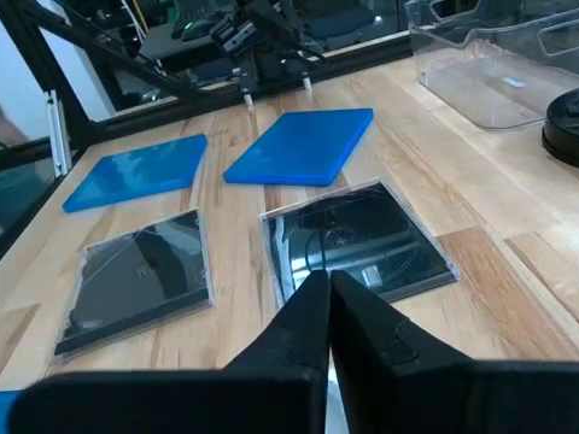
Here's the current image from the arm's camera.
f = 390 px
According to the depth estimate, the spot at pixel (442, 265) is 28.1 centimetres from the camera.
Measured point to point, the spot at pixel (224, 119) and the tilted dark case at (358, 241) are 40.1 centimetres apart.
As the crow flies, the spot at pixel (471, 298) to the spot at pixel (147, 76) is 62.0 centimetres.
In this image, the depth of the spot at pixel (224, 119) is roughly 64.2 centimetres.
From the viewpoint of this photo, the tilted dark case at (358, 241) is 32.3 centimetres away.
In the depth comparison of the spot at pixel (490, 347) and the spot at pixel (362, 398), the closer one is the spot at pixel (362, 398).
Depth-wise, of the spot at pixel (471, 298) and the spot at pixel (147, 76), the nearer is the spot at pixel (471, 298).
